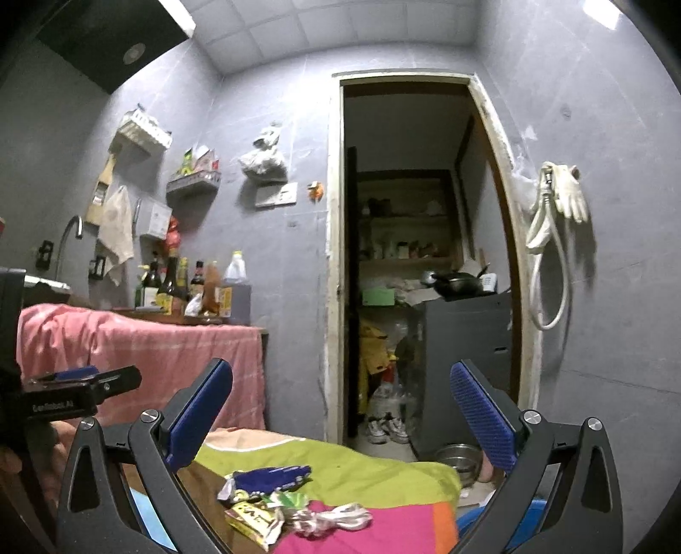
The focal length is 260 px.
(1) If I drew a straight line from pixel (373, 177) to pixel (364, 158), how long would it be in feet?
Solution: Roughly 0.8 feet.
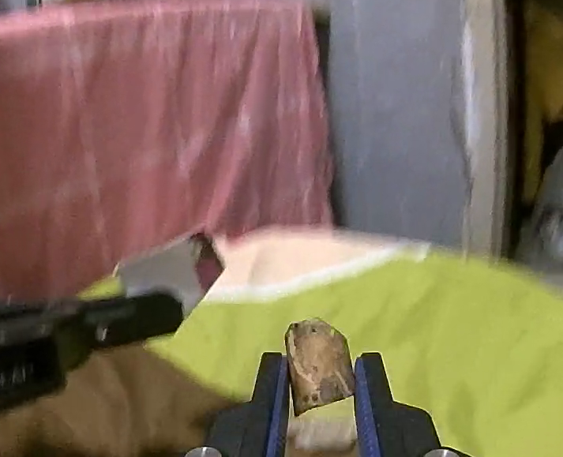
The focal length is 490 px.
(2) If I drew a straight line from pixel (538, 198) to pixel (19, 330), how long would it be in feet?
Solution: Roughly 5.3 feet.
